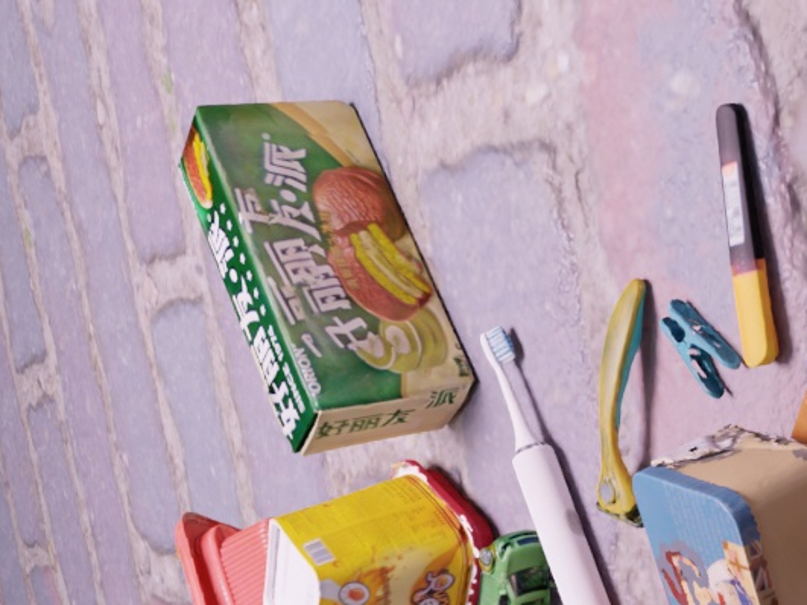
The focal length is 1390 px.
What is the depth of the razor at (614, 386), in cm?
74.8
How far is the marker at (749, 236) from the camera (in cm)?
65.5
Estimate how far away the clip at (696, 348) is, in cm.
69.7
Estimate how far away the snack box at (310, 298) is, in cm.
91.7
